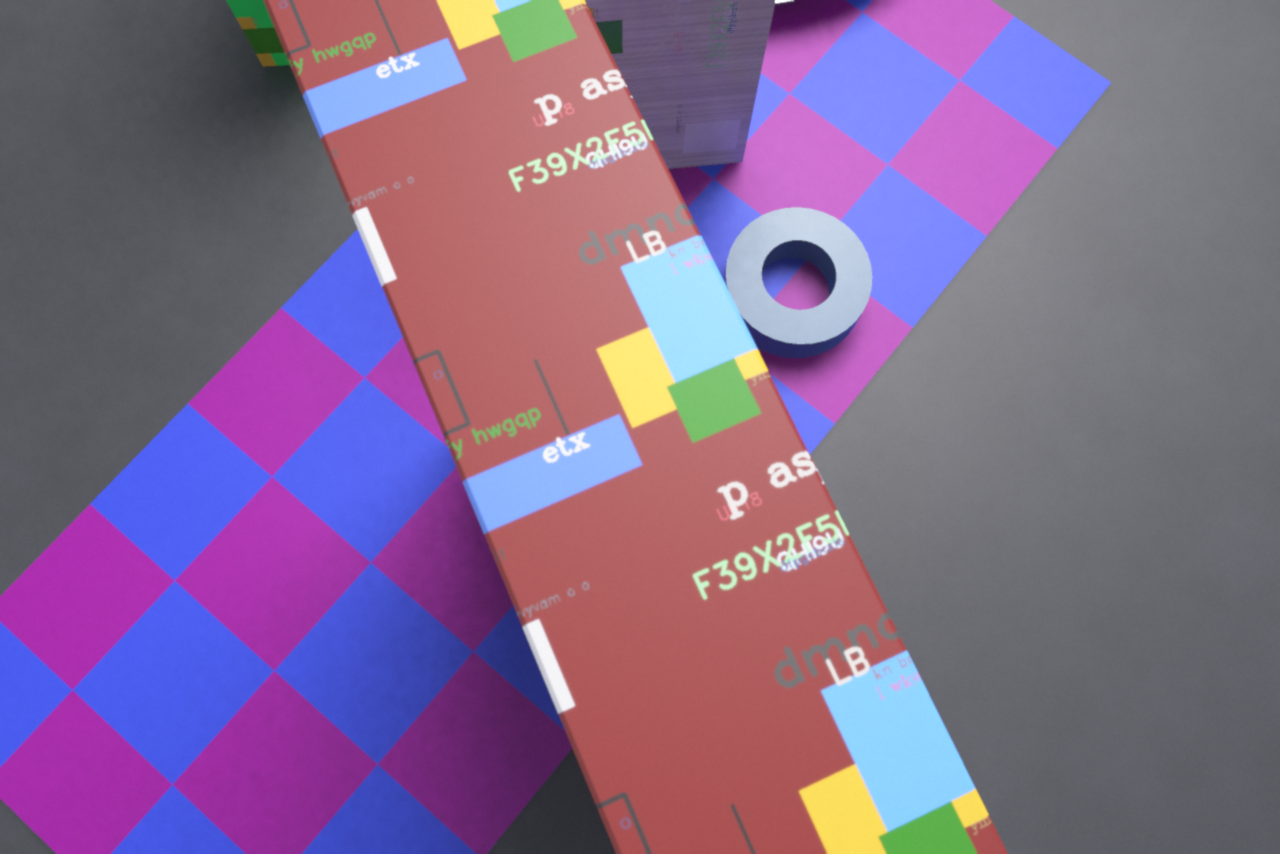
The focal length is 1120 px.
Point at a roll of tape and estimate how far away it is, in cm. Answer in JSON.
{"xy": [811, 246], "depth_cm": 48.3}
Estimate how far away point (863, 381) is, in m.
0.484
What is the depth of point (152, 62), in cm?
52.1
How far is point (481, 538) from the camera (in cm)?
46.4
